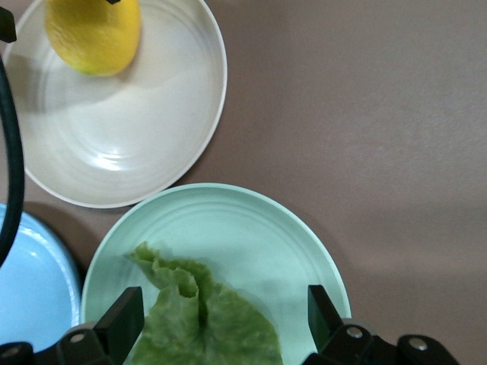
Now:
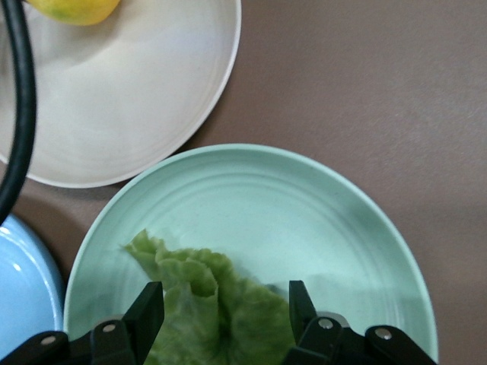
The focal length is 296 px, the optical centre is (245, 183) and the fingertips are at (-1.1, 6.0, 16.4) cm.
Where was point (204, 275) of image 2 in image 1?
[189, 281]
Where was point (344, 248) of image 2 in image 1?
[295, 262]
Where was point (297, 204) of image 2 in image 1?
[264, 229]
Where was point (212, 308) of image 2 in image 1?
[193, 305]
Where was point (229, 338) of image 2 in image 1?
[206, 327]
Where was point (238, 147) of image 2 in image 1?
[219, 186]
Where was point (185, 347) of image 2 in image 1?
[172, 333]
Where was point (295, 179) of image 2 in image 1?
[263, 211]
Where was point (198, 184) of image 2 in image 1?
[188, 208]
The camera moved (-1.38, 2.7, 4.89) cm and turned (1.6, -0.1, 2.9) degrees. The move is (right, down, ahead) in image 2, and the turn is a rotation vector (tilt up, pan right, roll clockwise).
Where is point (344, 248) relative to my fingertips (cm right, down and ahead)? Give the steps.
Same point in image 1: (295, 262)
Lens distortion: small
With the camera's turn undone = (295, 262) rotated by (-1.6, 0.1, -2.9) degrees = (300, 268)
Disparity in x = 300 - 344 = -44 px
Pixels from centre = 300 - 245 = 55 px
Depth = (focal length × move right - pixels from centre × move ahead) / disparity = (296 × (-1.38) - 55 × 4.89) / (-44) = (-408.48 - 268.95) / (-44) = -677.43 / (-44) = 15.4 cm
Right of the camera = (x - centre x) × depth / focal length = (344 - 245) × 15.4 / 296 = 5.2 cm
Down from the camera = (y - centre y) × depth / focal length = (248 - 183) × 15.4 / 296 = 3.4 cm
Offset = (right, down, depth) - fingertips = (5.2, 3.4, 15.4) - (-1.1, 6.0, 16.4) = (6.3, -2.6, -1.0) cm
If I closed now, would that point be between the fingertips? no
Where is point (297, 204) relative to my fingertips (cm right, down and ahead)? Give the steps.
Same point in image 1: (264, 229)
Lens distortion: small
With the camera's turn undone = (264, 229) rotated by (-1.6, 0.1, -2.9) degrees = (267, 236)
Disparity in y = 236 - 204 = 32 px
Pixels from centre = 236 - 183 = 53 px
Depth = (focal length × move down - pixels from centre × move ahead) / disparity = (296 × 2.7 - 53 × 4.89) / 32 = (799.2 - 259.17) / 32 = 540.03 / 32 = 16.9 cm
Right of the camera = (x - centre x) × depth / focal length = (297 - 245) × 16.9 / 296 = 3.0 cm
Down from the camera = (y - centre y) × depth / focal length = (204 - 183) × 16.9 / 296 = 1.2 cm
Offset = (right, down, depth) - fingertips = (3.0, 1.2, 16.9) - (-1.1, 6.0, 16.4) = (4.1, -4.8, 0.5) cm
If I closed now, would that point be between the fingertips? no
